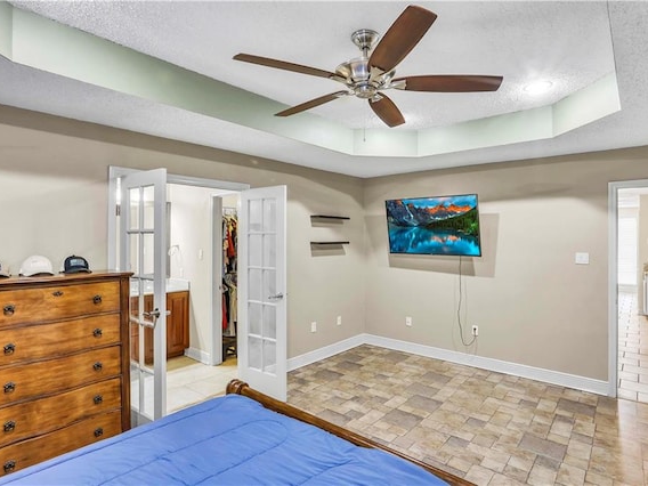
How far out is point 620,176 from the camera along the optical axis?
11.8 ft

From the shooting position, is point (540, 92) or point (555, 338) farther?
point (555, 338)

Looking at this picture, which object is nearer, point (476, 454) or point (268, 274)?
point (476, 454)

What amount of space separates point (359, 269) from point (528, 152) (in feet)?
8.47

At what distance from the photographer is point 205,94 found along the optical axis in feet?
9.02

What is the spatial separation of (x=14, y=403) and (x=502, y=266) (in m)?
4.33

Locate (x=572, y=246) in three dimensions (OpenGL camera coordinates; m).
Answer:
(2.53, -0.04, -3.85)

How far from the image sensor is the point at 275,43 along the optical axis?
88.5 inches

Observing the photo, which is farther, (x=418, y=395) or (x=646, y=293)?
(x=646, y=293)

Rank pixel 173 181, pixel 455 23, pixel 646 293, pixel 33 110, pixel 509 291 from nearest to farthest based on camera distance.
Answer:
pixel 455 23 → pixel 33 110 → pixel 173 181 → pixel 509 291 → pixel 646 293

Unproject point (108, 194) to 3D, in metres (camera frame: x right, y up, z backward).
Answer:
(-1.65, 0.37, -2.97)

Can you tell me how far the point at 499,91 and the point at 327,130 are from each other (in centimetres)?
154

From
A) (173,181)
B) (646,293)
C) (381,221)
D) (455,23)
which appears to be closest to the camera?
(455,23)

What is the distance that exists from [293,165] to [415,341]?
107 inches

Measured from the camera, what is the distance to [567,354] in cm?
387

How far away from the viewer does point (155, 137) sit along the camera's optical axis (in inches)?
128

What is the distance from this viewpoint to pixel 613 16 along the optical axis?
1.47 meters

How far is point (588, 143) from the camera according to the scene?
11.2 feet

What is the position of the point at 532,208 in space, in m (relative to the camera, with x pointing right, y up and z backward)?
(2.25, 0.38, -4.09)

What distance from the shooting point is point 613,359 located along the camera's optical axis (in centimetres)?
360

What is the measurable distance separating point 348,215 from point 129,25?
3513 mm

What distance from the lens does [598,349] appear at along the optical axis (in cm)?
370

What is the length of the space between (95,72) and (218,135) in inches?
44.1
